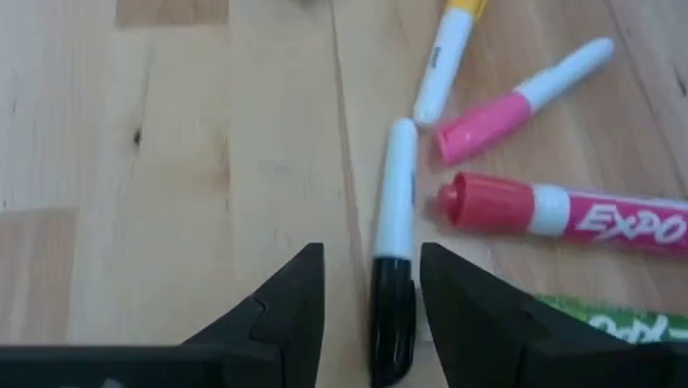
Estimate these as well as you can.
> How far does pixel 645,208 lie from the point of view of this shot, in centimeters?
13.2 centimeters.
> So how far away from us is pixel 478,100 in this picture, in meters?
0.159 meters.
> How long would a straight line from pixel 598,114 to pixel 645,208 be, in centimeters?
4.6 centimeters.
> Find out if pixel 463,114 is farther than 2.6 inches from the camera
Yes.
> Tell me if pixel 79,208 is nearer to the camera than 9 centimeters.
No.
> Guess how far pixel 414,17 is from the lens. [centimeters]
17.0 centimeters.
